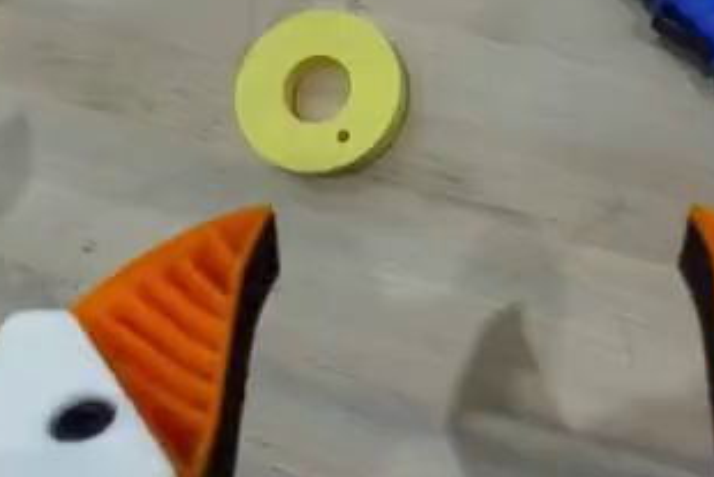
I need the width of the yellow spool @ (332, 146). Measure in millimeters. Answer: 92 mm.
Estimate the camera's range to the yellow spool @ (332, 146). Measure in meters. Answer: 0.429 m.
